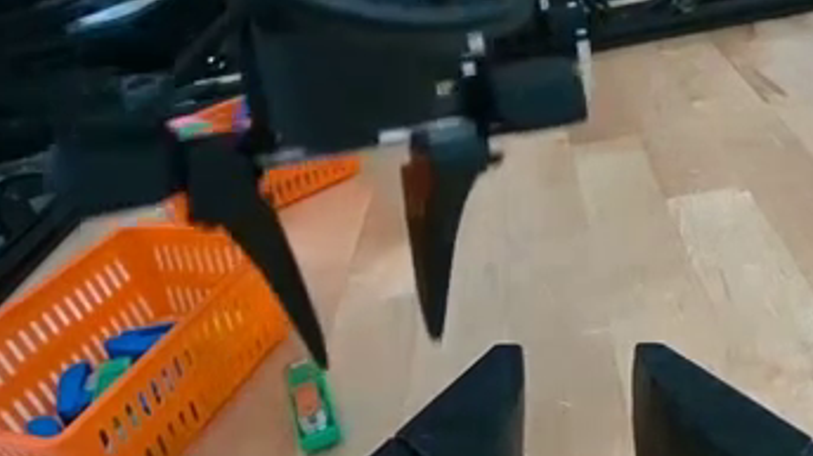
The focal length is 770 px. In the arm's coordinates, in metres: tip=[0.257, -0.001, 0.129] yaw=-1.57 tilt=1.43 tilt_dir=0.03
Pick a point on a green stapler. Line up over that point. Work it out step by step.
Green stapler: pixel (313, 405)
Spot straight below the gripper: below the picture
Offset right in the picture: about -0.116 m
Offset up in the picture: about 0.167 m
Picture right, in the arm's axes = (cos(yaw), sin(yaw)) = (cos(-1.57), sin(-1.57)) = (0.001, -1.000)
Picture up, in the arm's axes = (-sin(yaw), cos(yaw)) = (1.000, 0.001)
Move = offset right * picture right + offset up * picture up = -0.116 * (0.001, -1.000) + 0.167 * (1.000, 0.001) = (0.167, 0.116) m
Goal = tip + move = (0.257, -0.001) + (0.167, 0.116) = (0.424, 0.115) m
Length of the move = sqrt(0.167^2 + 0.116^2) = 0.203 m
Lined up before the move (within 0.02 m)? 0.203 >= 0.02, so no
